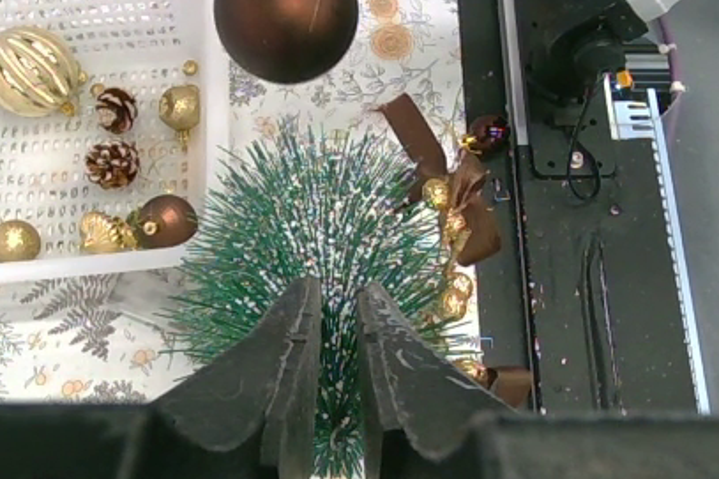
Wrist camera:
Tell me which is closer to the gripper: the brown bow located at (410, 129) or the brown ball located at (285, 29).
the brown ball

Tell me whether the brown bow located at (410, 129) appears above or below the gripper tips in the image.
above

